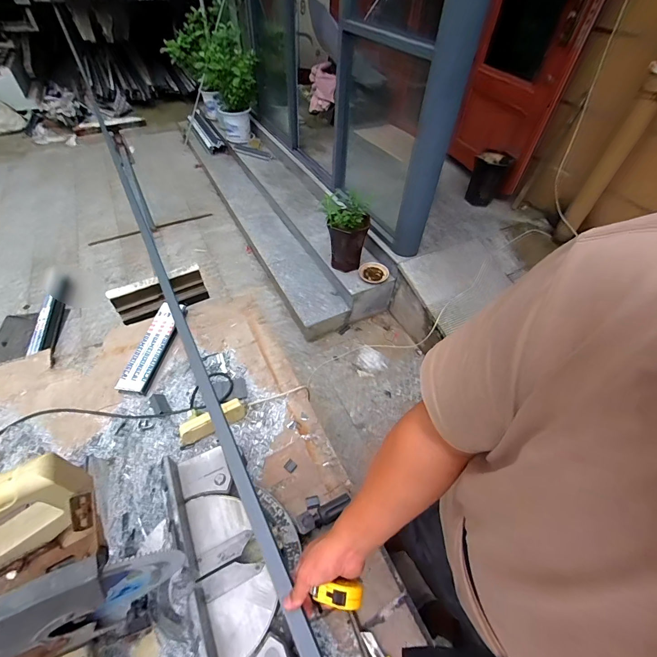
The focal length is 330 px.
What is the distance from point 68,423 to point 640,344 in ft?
3.70

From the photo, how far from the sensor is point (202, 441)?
85.2 cm

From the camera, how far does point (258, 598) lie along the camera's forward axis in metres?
0.60

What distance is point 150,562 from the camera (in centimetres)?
41.6

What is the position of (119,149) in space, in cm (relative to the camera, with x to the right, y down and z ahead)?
(-139.0, -119.1, 218.6)

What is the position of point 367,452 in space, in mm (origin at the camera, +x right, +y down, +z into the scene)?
(183, 582, 1545)

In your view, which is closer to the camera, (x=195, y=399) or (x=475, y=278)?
(x=195, y=399)

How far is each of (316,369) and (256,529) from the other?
1241 mm

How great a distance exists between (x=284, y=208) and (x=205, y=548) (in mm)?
2212

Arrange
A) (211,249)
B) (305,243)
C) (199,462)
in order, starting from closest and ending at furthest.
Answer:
(199,462) → (305,243) → (211,249)

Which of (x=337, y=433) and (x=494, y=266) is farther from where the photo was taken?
(x=494, y=266)

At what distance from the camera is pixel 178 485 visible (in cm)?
71.7

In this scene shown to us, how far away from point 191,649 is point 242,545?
160 mm

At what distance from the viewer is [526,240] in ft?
7.01

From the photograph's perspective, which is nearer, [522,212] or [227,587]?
[227,587]

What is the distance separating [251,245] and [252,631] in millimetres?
2246

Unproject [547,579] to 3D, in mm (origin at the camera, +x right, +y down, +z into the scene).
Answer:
(172, 197, 261)

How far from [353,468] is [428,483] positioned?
115.7 centimetres

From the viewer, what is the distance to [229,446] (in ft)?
2.30

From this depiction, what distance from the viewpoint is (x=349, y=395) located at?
68.25 inches

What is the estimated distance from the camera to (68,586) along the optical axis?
12.50 inches

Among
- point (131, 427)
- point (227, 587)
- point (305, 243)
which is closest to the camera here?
point (227, 587)

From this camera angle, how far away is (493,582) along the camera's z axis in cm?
33.9
